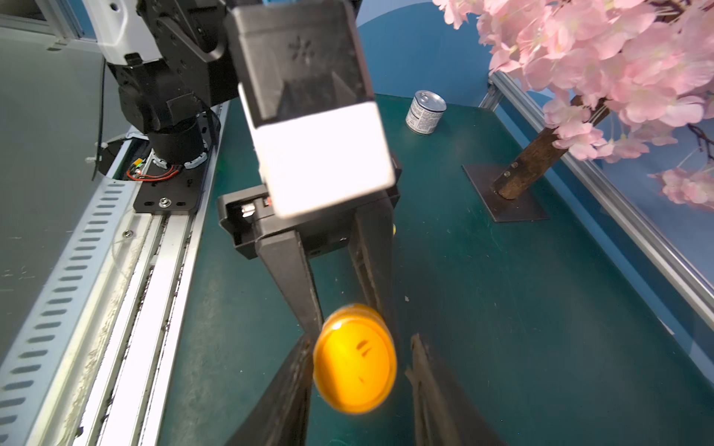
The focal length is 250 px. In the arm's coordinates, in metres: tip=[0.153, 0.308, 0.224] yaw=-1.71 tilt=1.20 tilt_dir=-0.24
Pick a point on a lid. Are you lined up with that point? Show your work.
Lid: at (354, 370)
Where the gripper would land if lowered vertically: (304, 410)
Offset right in the picture ≈ -0.001 m
Offset up in the picture ≈ -0.005 m, ignoring height (the point only appears above the landing spot because of the viewpoint)
Picture right, in the arm's axes = (cos(yaw), sin(yaw)) = (cos(-1.71), sin(-1.71)) = (-0.139, -0.990)
Picture up, in the arm's axes = (-sin(yaw), cos(yaw)) = (0.990, -0.139)
Move = offset right * picture right + offset up * picture up = -0.001 * (-0.139, -0.990) + (-0.005) * (0.990, -0.139) = (-0.005, 0.002) m
Goal = tip + move = (0.153, 0.308) + (-0.005, 0.002) = (0.148, 0.310) m
Length of the move = sqrt((-0.005)^2 + 0.002^2) = 0.005 m
Lined up (within 0.02 m)? 0.005 < 0.02, so yes
